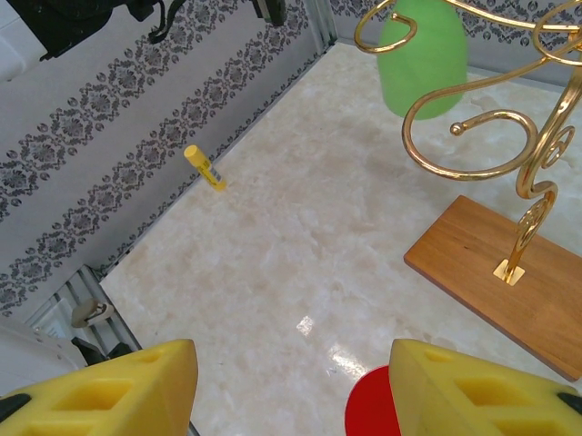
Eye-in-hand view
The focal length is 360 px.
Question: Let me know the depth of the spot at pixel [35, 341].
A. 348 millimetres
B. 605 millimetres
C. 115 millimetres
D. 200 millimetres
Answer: A

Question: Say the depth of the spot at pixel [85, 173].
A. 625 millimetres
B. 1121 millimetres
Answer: A

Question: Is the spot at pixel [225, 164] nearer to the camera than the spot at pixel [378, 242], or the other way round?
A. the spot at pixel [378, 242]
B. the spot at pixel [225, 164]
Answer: A

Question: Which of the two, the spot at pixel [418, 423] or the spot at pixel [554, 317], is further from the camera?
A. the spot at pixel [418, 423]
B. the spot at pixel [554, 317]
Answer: B

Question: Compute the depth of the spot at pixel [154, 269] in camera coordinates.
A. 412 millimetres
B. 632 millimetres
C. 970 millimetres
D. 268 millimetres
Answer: B

